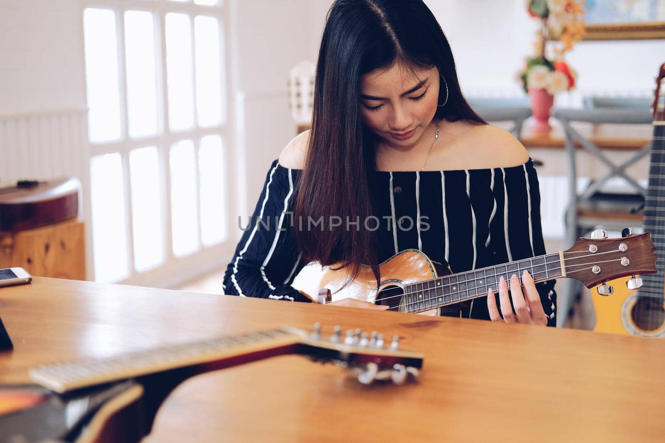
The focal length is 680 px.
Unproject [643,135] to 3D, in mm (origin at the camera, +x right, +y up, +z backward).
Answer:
(1388, 386, -3053)

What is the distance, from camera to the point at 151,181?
3.34 meters

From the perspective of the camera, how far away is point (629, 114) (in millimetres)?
2807

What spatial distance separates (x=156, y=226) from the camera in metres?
3.41

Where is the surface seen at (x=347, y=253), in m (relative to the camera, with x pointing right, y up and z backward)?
(0.03, -0.06, -1.27)

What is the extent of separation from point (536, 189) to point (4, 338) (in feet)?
3.30

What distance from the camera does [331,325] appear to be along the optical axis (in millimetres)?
760

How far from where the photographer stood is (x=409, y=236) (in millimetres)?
1341

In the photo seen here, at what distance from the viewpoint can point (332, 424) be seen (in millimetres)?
564

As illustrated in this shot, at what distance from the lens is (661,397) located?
61 centimetres

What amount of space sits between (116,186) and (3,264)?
1.22 m

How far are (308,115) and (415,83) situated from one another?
2.47 m

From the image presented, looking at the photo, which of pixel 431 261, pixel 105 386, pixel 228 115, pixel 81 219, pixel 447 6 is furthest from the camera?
pixel 447 6

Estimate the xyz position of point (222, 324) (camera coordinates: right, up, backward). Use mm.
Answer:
(-126, -119, -787)

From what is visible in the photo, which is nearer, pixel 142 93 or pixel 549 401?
pixel 549 401

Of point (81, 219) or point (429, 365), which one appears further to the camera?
point (81, 219)

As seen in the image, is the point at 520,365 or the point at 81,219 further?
the point at 81,219

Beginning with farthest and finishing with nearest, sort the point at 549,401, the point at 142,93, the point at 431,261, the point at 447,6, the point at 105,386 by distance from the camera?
the point at 447,6 > the point at 142,93 > the point at 431,261 > the point at 549,401 > the point at 105,386

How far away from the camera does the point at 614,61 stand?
4340mm

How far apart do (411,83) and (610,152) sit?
2.05 metres

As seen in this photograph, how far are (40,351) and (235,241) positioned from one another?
345 centimetres

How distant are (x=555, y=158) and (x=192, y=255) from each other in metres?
1.92

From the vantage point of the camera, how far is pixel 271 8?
165 inches
